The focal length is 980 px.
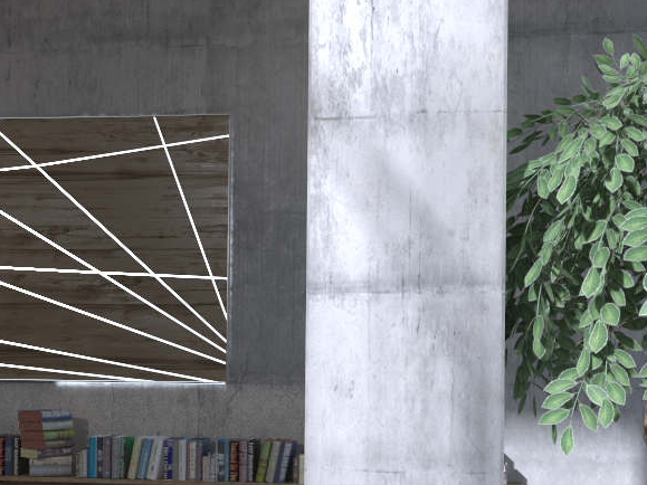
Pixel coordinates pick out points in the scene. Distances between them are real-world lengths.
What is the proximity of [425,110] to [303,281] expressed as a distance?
11.5ft

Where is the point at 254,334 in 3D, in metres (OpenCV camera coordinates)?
(-0.39, 0.52, 5.51)

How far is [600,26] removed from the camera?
17.7 ft

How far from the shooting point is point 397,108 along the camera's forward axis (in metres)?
2.04

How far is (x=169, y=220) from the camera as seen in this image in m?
5.64

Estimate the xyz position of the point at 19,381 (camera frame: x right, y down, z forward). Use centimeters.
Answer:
(-177, 81, 570)

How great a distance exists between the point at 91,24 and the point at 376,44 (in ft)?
13.7

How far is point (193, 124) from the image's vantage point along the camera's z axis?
18.6 feet

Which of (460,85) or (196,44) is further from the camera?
(196,44)

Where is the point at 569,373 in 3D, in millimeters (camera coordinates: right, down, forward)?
(507, 270, 1991)

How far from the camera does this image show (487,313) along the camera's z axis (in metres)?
1.96

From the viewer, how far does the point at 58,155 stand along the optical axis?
19.0 feet

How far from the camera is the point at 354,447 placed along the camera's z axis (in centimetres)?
197

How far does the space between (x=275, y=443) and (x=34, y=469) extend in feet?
4.39

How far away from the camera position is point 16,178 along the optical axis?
579cm

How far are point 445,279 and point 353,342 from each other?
226 millimetres

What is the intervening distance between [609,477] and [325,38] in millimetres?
3773

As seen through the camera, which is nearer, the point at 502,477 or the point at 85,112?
the point at 502,477

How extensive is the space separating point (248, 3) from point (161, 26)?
52 cm

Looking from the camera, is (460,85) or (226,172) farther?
(226,172)

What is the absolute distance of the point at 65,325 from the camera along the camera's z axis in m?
5.62
